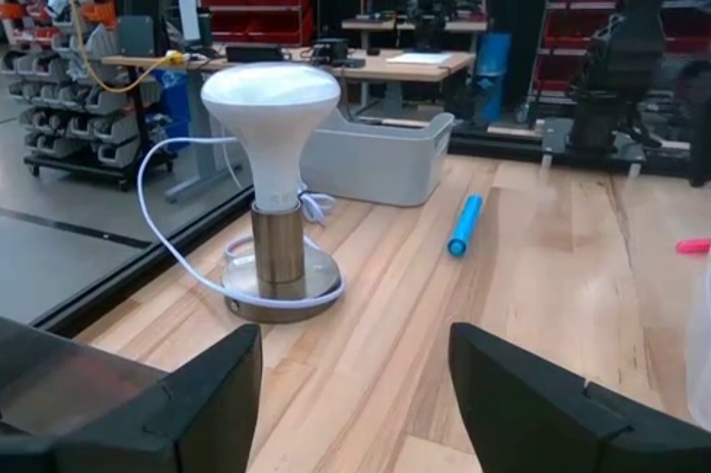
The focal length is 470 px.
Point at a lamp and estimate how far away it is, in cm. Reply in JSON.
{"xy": [273, 101], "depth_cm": 29.2}
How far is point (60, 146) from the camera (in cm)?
316.9
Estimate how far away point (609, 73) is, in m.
0.57
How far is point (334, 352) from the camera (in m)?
0.33
